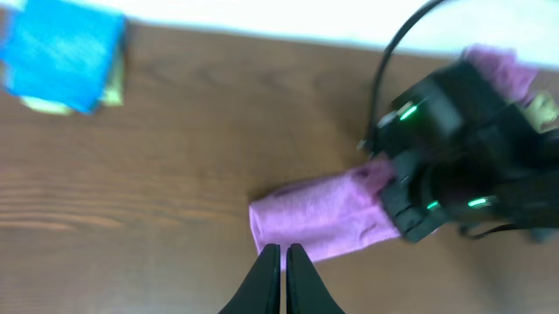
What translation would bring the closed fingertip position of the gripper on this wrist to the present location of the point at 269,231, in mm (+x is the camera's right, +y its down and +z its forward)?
(-16, 70, 304)

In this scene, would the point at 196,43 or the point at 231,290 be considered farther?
the point at 196,43

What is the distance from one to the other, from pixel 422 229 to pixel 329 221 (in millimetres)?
147

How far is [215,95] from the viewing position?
1.540 feet

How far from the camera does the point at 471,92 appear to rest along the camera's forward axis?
19.1 cm

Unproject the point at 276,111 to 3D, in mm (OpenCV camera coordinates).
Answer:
(-9, -79, 486)

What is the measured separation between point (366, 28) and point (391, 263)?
0.44 metres

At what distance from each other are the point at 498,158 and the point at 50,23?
52.5 cm

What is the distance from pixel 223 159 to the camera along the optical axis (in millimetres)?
434

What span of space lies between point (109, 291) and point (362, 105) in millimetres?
487

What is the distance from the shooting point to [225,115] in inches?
18.15

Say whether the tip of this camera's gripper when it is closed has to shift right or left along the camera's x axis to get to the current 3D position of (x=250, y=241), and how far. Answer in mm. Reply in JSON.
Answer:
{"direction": "left", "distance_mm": 44}

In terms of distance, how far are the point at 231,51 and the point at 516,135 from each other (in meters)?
0.44

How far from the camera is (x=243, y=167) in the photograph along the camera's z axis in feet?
1.43

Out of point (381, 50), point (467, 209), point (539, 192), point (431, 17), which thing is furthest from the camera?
point (381, 50)

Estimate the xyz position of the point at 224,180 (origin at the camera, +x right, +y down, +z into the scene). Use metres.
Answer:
(-0.085, 0.034, 0.423)

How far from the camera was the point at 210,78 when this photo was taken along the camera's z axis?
0.48 m

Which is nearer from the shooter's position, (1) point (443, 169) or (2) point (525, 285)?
(1) point (443, 169)

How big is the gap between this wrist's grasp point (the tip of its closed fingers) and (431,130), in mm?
164

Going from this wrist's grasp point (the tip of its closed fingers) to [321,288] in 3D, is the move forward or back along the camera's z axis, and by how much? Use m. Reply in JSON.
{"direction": "back", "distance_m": 0.031}

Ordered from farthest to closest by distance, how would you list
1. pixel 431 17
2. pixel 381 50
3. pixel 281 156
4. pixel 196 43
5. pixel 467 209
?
1. pixel 381 50
2. pixel 431 17
3. pixel 196 43
4. pixel 281 156
5. pixel 467 209

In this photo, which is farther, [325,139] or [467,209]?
[325,139]

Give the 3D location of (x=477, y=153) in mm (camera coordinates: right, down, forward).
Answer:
(129, -2, 185)

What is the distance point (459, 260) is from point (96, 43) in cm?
65.2

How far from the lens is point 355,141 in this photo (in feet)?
1.65

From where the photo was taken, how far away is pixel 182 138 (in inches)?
16.96

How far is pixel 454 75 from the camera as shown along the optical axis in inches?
7.64
